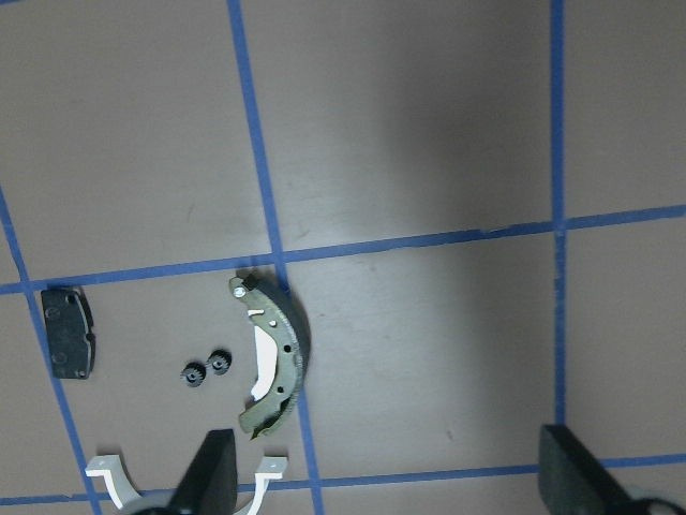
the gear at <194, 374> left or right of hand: Left
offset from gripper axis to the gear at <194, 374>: Left by 0.159 m, down by 0.088 m
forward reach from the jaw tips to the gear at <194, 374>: 0.306 m
